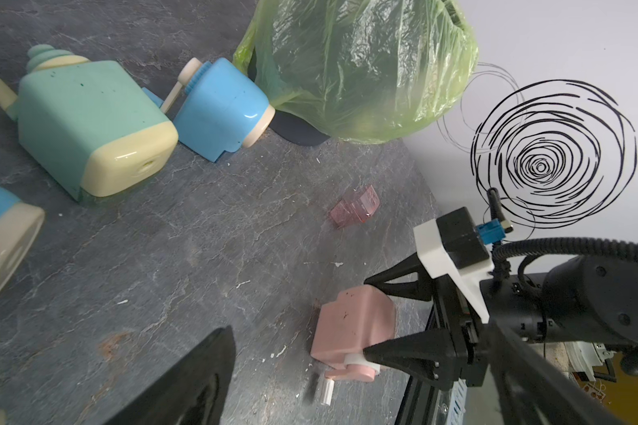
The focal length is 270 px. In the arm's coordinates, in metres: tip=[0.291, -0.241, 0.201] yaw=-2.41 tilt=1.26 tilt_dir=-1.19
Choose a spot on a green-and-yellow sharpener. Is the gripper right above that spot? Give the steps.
Green-and-yellow sharpener: at (95, 130)
Where the gripper would land: (170, 371)
Offset right in the picture ≈ -0.104 m
Offset up in the picture ≈ 0.104 m
Picture right, in the arm's axes = (cos(yaw), sin(yaw)) = (cos(-2.41), sin(-2.41)) = (-0.744, -0.668)
Picture up, in the arm's axes = (-sin(yaw), cos(yaw)) = (0.668, -0.744)
Move = offset right × picture right + offset up × picture up = -0.104 × (-0.744, -0.668) + 0.104 × (0.668, -0.744) = (0.147, -0.008) m
Target = tip + move = (0.291, -0.241) + (0.147, -0.008) = (0.438, -0.249) m
Distance to move = √(0.147² + (-0.008)²) = 0.147 m
Lined up (within 0.02 m)? 0.147 ≥ 0.02, so no
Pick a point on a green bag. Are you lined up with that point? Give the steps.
Green bag: at (359, 36)
Where the gripper would land: (170, 371)
Offset right in the picture ≈ 0.003 m
Offset up in the picture ≈ 0.206 m
Picture right, in the arm's axes = (cos(yaw), sin(yaw)) = (cos(-2.41), sin(-2.41)) = (-0.744, -0.668)
Picture up, in the arm's axes = (-sin(yaw), cos(yaw)) = (0.668, -0.744)
Move = offset right × picture right + offset up × picture up = 0.003 × (-0.744, -0.668) + 0.206 × (0.668, -0.744) = (0.135, -0.155) m
Target = tip + move = (0.291, -0.241) + (0.135, -0.155) = (0.426, -0.396) m
Distance to move = √(0.135² + (-0.155)²) = 0.206 m
Lined up (within 0.02 m)? 0.206 ≥ 0.02, so no
